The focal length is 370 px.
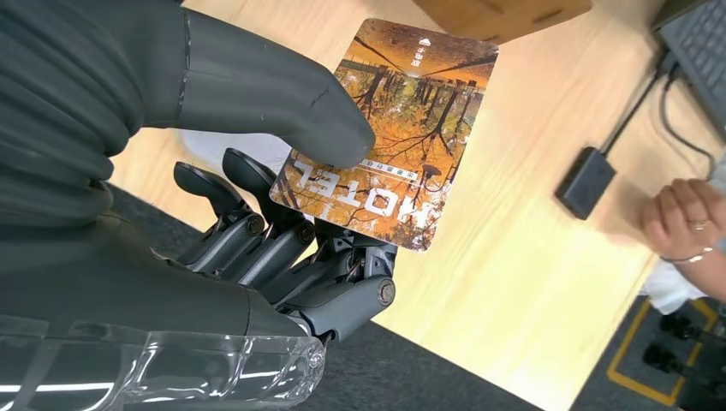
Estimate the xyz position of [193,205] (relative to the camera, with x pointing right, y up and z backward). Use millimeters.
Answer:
(-134, 4, -294)

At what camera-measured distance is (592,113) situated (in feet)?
1.34

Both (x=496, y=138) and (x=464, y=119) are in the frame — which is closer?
(x=464, y=119)

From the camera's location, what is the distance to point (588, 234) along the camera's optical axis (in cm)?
44.1

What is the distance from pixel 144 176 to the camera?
276 millimetres

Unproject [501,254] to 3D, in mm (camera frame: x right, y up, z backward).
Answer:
(154, -49, -405)

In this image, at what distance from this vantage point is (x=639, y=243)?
1.554 ft

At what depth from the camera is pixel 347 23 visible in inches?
12.19

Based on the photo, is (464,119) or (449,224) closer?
(464,119)

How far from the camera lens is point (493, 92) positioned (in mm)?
366

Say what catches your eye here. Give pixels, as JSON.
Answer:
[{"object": "key card", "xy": [389, 128]}]

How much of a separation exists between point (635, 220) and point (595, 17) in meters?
0.25

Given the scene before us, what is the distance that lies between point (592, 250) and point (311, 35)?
1.324 feet

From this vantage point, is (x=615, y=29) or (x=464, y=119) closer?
(x=464, y=119)

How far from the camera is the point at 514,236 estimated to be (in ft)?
1.33

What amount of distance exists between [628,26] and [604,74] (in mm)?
58

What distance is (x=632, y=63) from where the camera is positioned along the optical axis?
1.363ft

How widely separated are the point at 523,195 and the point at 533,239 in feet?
0.18
